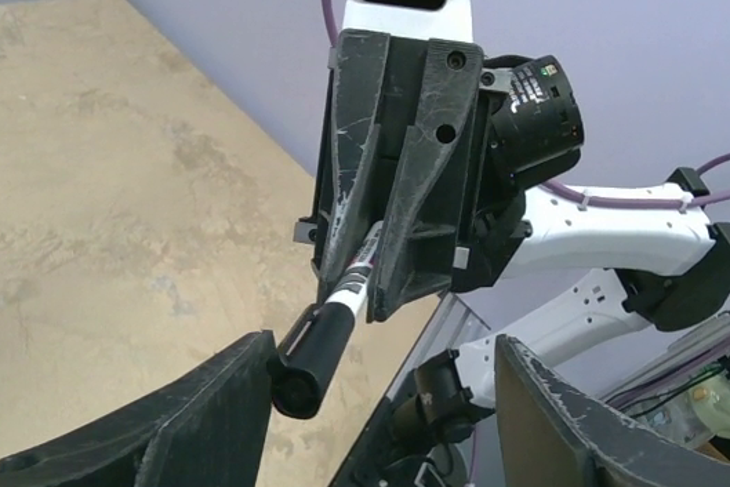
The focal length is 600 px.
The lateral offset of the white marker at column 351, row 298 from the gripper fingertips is 10mm to the left.
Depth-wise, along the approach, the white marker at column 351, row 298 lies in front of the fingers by 20mm.
